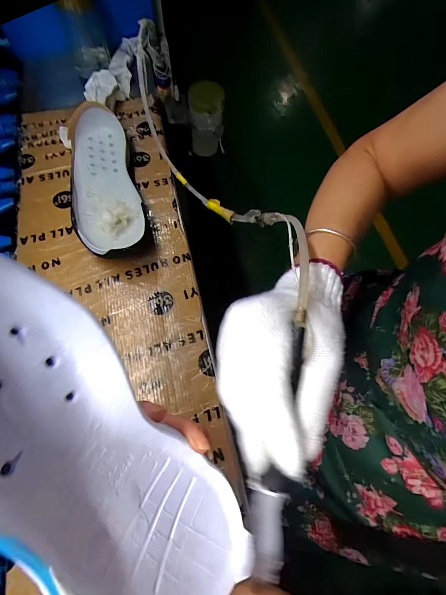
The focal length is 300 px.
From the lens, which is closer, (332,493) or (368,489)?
(368,489)

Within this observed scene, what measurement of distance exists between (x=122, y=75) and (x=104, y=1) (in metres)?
0.14

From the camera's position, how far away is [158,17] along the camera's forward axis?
61.1 cm

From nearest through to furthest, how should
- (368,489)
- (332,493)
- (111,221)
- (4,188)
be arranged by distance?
(368,489)
(332,493)
(111,221)
(4,188)

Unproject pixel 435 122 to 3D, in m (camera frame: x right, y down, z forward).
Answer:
(0.175, -0.144, 0.251)

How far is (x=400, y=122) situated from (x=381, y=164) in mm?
40

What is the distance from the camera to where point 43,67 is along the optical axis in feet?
2.04

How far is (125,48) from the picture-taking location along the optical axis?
579 mm

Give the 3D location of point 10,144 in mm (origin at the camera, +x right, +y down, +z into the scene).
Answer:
(-386, -278, 552)

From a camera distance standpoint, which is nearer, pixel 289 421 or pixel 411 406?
pixel 289 421

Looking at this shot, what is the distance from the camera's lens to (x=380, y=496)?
30.5 centimetres

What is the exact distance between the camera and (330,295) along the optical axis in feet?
0.78

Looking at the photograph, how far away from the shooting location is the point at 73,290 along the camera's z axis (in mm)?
403

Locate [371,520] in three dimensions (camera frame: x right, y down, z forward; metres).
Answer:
(0.158, 0.237, 0.324)

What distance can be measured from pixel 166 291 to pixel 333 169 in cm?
25.1

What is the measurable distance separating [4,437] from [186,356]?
255 millimetres

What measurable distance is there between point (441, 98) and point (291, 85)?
201.0 centimetres

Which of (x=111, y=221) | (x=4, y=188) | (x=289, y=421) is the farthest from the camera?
(x=4, y=188)

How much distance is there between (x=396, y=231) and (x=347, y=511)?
595 millimetres

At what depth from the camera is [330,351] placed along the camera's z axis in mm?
196

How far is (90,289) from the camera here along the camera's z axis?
403 millimetres

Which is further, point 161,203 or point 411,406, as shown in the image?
point 161,203

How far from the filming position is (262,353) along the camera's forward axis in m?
0.18
